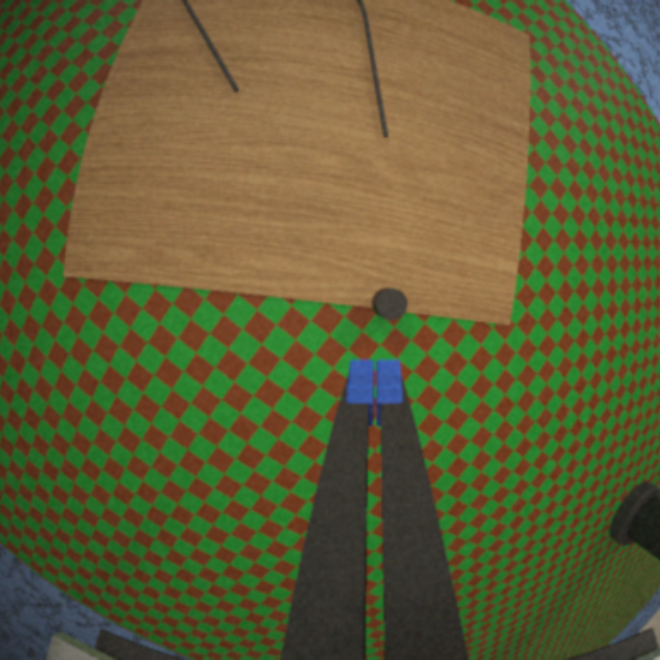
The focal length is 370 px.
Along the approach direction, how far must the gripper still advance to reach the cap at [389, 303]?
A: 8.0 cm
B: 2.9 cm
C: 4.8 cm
A: 8.0 cm
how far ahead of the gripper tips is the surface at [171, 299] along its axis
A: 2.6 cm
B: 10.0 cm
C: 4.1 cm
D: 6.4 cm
D: 6.4 cm
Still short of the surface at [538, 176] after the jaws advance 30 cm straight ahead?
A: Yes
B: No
B: No
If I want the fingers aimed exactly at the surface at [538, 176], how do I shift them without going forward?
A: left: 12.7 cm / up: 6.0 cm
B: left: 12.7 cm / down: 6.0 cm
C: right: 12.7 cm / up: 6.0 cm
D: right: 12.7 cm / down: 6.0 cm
C: right: 12.7 cm / up: 6.0 cm
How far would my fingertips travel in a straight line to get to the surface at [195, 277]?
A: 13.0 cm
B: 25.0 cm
A: 13.0 cm
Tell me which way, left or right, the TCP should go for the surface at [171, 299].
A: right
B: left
B: left
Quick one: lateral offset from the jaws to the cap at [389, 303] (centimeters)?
Right: 0.8 cm.
